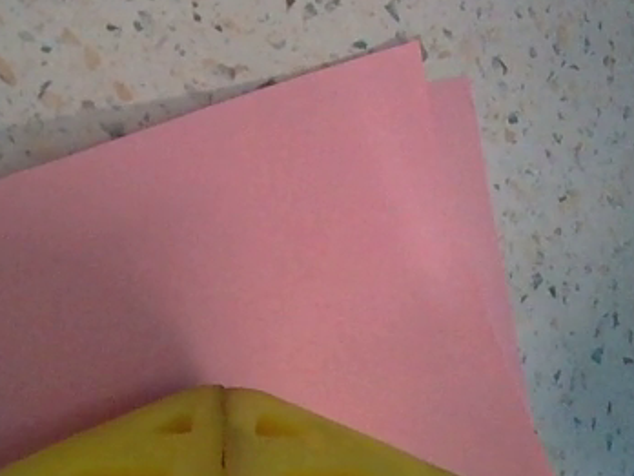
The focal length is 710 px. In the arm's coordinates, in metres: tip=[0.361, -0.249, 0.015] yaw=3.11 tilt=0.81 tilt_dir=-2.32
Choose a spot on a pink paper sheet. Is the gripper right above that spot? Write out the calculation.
Pink paper sheet: at (268, 241)
Spot straight below the gripper: (209, 424)
Error right in the image ≈ 0.008 m
Error up in the image ≈ 0.025 m
Image right, in the arm's axes = (cos(yaw), sin(yaw)) = (cos(3.11), sin(3.11)) = (-1.000, 0.032)
Image up, in the arm's axes = (-sin(yaw), cos(yaw)) = (-0.032, -1.000)
Move = error right × image right + error up × image up = 0.008 × (-1.000, 0.032) + 0.025 × (-0.032, -1.000) = (-0.009, -0.025) m
New position = tip + move = (0.361, -0.249) + (-0.009, -0.025) = (0.352, -0.274) m
Distance to move = √((-0.009)² + (-0.025)²) = 0.027 m
Lined up (within 0.02 m)? 0.027 ≥ 0.02, so no
